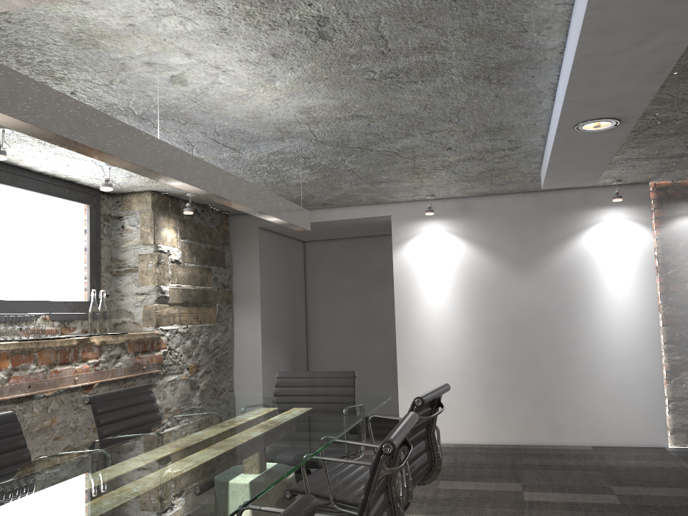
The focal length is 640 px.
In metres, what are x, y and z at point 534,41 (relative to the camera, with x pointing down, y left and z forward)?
(-0.81, -0.71, 2.39)

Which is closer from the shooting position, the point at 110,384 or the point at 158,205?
the point at 110,384

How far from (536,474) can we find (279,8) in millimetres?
3615

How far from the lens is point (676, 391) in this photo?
15.5ft

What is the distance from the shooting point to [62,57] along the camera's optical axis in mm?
2400

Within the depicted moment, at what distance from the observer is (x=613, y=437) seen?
16.9ft

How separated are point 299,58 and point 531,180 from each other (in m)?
3.02

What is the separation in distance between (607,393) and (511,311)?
101 centimetres

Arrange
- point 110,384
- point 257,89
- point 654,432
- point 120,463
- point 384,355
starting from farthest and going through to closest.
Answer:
point 384,355, point 654,432, point 110,384, point 257,89, point 120,463

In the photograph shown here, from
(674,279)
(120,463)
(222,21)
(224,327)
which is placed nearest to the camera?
(120,463)

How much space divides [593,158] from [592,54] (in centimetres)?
167

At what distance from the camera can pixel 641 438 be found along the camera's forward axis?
5.11m

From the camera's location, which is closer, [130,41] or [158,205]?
[130,41]

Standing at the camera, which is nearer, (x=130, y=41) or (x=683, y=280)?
(x=130, y=41)

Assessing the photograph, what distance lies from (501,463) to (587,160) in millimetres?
2337

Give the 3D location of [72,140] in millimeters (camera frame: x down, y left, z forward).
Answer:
(-303, 701, 1649)

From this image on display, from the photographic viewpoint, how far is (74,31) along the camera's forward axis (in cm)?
219

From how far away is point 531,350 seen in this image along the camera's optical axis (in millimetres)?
5381

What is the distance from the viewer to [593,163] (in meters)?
3.86

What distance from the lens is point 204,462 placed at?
1.99 m

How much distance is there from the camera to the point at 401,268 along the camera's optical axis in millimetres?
5726

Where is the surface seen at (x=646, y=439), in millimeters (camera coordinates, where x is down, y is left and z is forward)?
(1466, -2440, 5104)

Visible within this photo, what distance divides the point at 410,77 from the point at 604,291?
3.34 m
